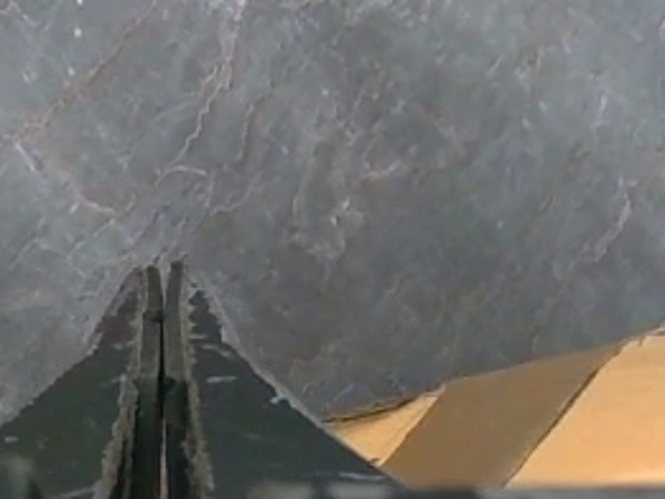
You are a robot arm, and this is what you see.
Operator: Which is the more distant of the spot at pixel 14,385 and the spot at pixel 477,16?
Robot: The spot at pixel 477,16 is more distant.
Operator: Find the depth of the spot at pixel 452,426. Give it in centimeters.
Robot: Roughly 20.0 cm from the viewpoint.
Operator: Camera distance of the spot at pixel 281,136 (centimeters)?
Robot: The spot at pixel 281,136 sits about 32.5 cm away.
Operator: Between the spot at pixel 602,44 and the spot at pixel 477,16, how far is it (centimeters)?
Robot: approx 6.7 cm
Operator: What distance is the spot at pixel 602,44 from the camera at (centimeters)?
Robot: I'd say 42.3 cm.
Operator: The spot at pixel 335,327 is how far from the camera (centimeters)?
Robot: Approximately 32.5 cm.
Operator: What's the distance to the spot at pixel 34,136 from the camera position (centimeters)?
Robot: I'd say 27.6 cm.
